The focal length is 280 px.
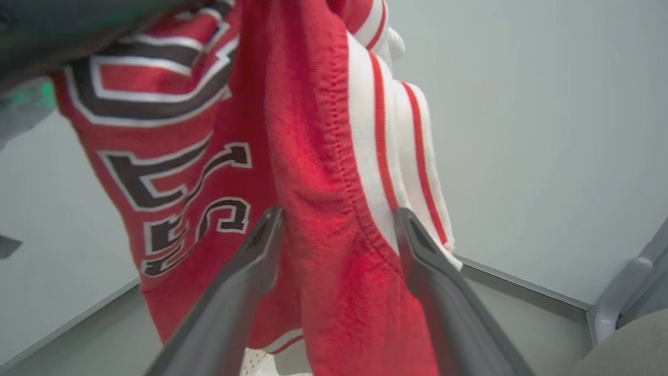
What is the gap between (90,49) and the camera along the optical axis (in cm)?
6.4

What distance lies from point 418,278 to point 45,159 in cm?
58.2

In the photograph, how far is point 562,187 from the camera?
0.54m

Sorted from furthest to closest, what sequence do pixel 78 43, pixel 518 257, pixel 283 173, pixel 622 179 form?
pixel 518 257, pixel 622 179, pixel 283 173, pixel 78 43

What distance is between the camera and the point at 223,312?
2.55 inches

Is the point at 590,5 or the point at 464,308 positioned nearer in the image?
the point at 464,308

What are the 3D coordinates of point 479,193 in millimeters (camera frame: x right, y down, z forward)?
(328, 13, 623)

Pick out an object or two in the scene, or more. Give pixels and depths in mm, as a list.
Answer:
- hanging cloth (317,159): 104 mm

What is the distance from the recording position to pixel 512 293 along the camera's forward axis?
2.318 feet

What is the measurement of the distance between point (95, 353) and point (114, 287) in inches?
5.14

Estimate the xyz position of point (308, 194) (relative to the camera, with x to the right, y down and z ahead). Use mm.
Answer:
(-10, 2, 103)

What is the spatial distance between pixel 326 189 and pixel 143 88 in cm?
6.3

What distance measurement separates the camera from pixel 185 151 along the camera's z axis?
0.09 metres

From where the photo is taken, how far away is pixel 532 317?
2.119 ft

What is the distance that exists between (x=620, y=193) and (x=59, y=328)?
1084 millimetres

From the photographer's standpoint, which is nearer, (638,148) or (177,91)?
(177,91)

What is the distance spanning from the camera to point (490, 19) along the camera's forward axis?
488 mm

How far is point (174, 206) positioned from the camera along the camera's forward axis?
0.10 metres
